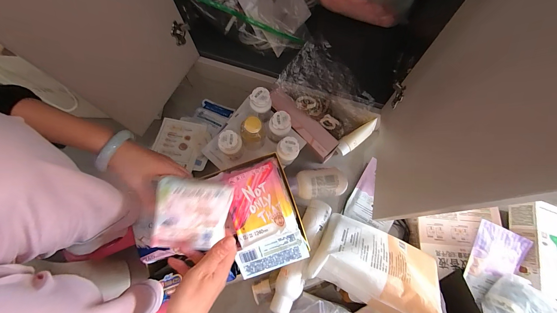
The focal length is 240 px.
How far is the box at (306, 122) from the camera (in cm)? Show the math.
Opposite edges: (274, 89), (333, 155)
Real span ≈ 23.4 cm
Apparent span = sqrt((333 - 274)^2 + (155 - 89)^2) = 89 px
Depth = focal length * real span / apparent span = 240 * 23.4 / 89 = 63.1 cm
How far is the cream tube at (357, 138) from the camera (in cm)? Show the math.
Opposite edges: (337, 148), (377, 120)
Real span ≈ 13.3 cm
Apparent span = sqrt((377 - 337)^2 + (148 - 120)^2) = 49 px
Depth = focal length * real span / apparent span = 240 * 13.3 / 49 = 65.1 cm
